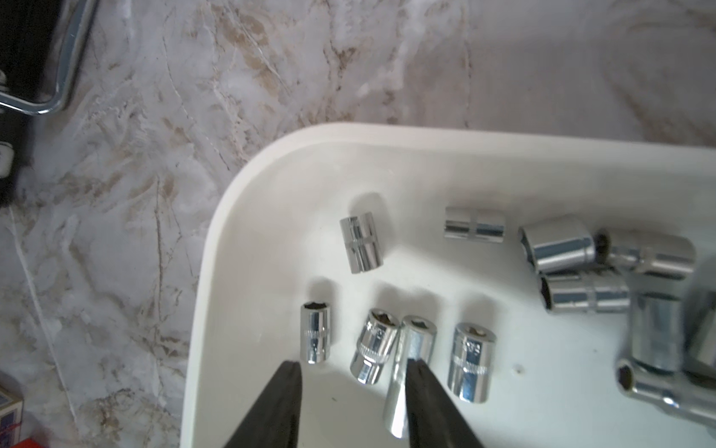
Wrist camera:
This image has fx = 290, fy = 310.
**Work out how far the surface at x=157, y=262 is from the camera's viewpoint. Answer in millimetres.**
197 millimetres

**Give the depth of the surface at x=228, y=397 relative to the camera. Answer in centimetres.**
12.3 centimetres

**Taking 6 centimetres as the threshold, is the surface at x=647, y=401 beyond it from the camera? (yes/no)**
yes

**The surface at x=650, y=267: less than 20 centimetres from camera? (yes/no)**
yes

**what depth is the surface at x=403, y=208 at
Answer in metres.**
0.145 metres

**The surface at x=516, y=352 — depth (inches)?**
5.3 inches

